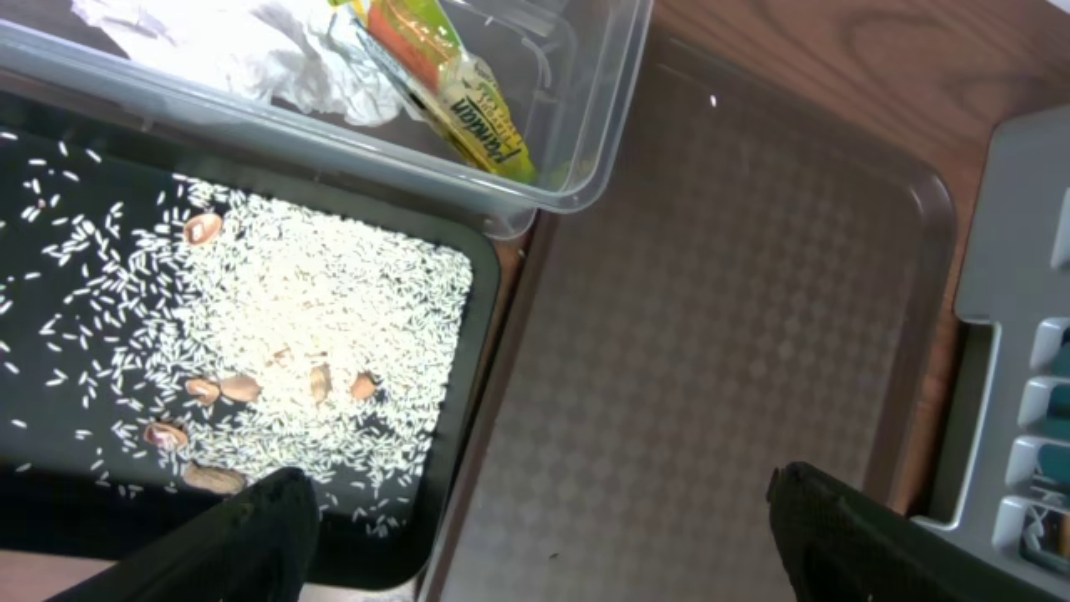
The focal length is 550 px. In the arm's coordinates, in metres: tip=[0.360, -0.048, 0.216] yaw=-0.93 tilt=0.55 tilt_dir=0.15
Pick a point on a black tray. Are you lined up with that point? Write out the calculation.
Black tray: at (69, 519)
Going straight down, the gripper lands at: (427, 370)
Offset right in the picture ~ -0.168 m
Offset up in the picture ~ -0.068 m
Picture right, in the arm's axes = (cos(yaw), sin(yaw)) = (cos(-0.93), sin(-0.93)) = (0.598, -0.802)
Picture up, in the arm's axes = (-sin(yaw), cos(yaw)) = (0.802, 0.598)
Move = offset right * picture right + offset up * picture up = -0.168 * (0.598, -0.802) + (-0.068) * (0.802, 0.598) = (-0.155, 0.094) m
New position = tip + move = (0.360, -0.048) + (-0.155, 0.094) = (0.205, 0.046) m
Length of the move = sqrt((-0.155)**2 + 0.094**2) = 0.181 m
Lined up (within 0.02 m)? 0.181 >= 0.02, so no
